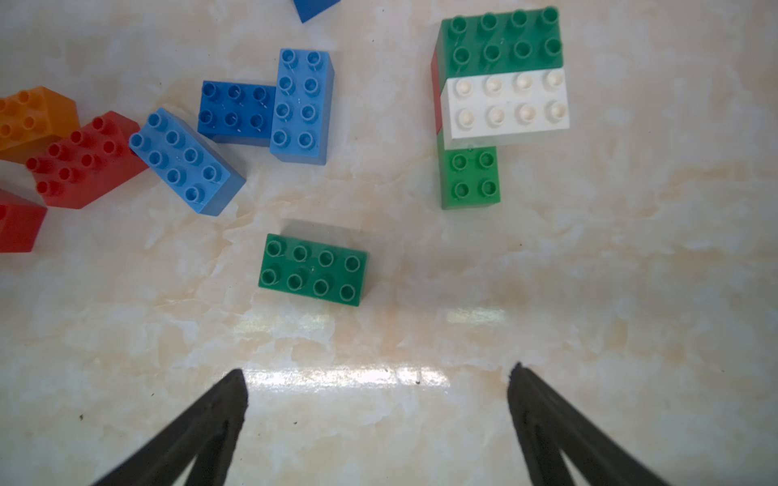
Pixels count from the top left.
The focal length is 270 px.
What is the distance that the fingertips are from the green lego brick at <309, 269>?
Approx. 9.3 cm
what correction lines the end effector up with the white lego brick at <492, 107>? horizontal and vertical
Right: 6.2 cm, then up: 8.0 cm
Does the TCP fall short of the white lego brick at <492, 107> after 5 cm along its heading? (Y/N)
Y
